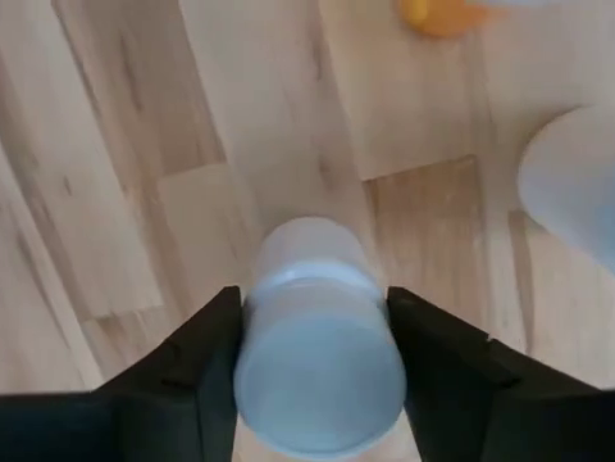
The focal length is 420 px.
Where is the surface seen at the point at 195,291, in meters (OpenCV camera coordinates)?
(-0.045, 0.024, 0.163)

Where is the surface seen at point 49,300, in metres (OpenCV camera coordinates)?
(-0.113, 0.031, 0.173)

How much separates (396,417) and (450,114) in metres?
0.09

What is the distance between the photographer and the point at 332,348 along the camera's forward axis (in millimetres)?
81

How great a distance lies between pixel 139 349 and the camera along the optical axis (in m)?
0.17

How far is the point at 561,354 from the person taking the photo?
0.15 meters

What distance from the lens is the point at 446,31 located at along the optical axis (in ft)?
0.41

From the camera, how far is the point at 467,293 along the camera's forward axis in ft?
0.49

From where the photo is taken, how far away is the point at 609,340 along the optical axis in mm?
149

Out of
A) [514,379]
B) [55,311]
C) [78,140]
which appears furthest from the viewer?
[55,311]

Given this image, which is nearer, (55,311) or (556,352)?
(556,352)

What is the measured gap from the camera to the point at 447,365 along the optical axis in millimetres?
75

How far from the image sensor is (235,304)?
9.2cm

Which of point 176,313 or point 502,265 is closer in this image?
point 502,265

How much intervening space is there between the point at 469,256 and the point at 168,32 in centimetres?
12.7

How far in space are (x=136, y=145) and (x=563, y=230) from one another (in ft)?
0.45

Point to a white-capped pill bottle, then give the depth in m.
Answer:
(315,336), 0.081 m

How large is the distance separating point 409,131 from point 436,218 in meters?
0.03
